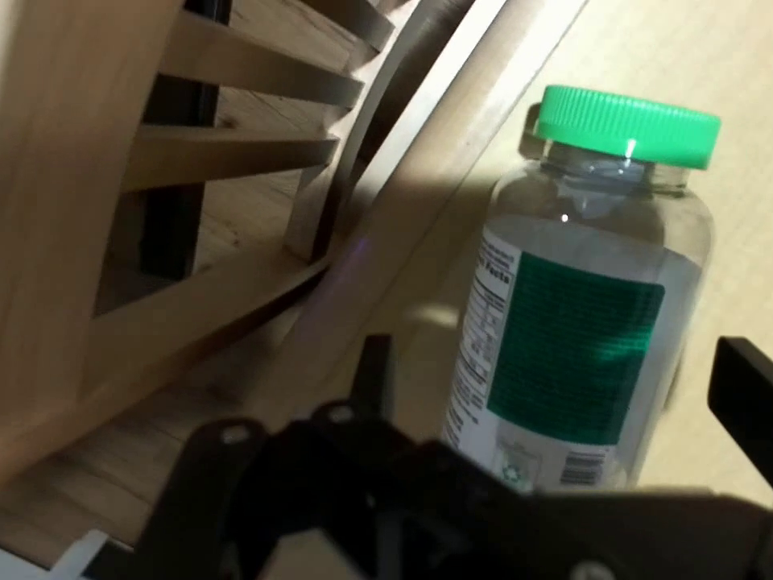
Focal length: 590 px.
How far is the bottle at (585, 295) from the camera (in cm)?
19.5
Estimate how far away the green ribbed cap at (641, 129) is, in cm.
18.3
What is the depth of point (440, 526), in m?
0.082
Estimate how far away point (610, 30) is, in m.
0.241
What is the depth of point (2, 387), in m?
0.191
